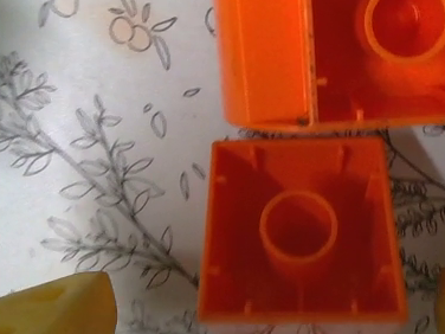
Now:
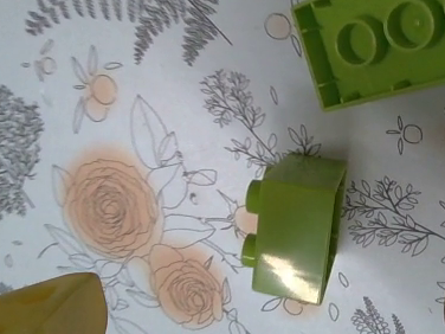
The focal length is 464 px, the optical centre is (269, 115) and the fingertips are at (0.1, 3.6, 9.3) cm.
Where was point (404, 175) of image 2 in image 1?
[39, 58]
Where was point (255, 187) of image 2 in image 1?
out of view
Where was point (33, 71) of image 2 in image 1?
out of view
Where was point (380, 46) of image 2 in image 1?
out of view
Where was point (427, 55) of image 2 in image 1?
out of view
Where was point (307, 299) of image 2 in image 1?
out of view
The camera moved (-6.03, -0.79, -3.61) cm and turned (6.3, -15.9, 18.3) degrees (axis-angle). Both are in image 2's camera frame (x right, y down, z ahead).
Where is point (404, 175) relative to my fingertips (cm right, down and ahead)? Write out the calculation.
Same point in image 1: (39, 58)
Lens distortion: small
With the camera's turn undone = (39, 58) rotated by (-6.3, 15.9, -18.3) degrees = (184, 160)
Parallax in x = 184 − 404 = -220 px
Pixels from centre = 184 − 269 = -85 px
Depth = (focal length × move right − pixels from centre × move ahead) ÷ parallax = (464 × (-6.03) − (-85) × (-3.61)) ÷ (-220) = (-2797.92 − 306.85) ÷ (-220) = -3104.77 ÷ (-220) = 14.1 cm
Right of the camera = (x − centre x) × depth ÷ focal length = (404 − 269) × 14.1 ÷ 464 = 4.1 cm
Down from the camera = (y − centre y) × depth ÷ focal length = (175 − 115) × 14.1 ÷ 464 = 1.8 cm
Offset = (right, down, depth) − fingertips = (4.1, 1.8, 14.1) − (0.1, 3.6, 9.3) = (4.0, -1.8, 4.8) cm
Between the fingers? no
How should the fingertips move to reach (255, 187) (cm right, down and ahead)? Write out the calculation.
Same point in image 1: out of view, so can't triangulate
Depth by eye ≈ 12.4 cm
Right of the camera = (x − centre x) × depth ÷ focal length = (255 − 269) × 12.4 ÷ 464 = -0.4 cm
Down from the camera = (y − centre y) × depth ÷ focal length = (187 − 115) × 12.4 ÷ 464 = 1.9 cm
Offset = (right, down, depth) − fingertips = (-0.4, 1.9, 12.4) − (0.1, 3.6, 9.3) = (-0.5, -1.7, 3.1) cm
Between the fingers? no
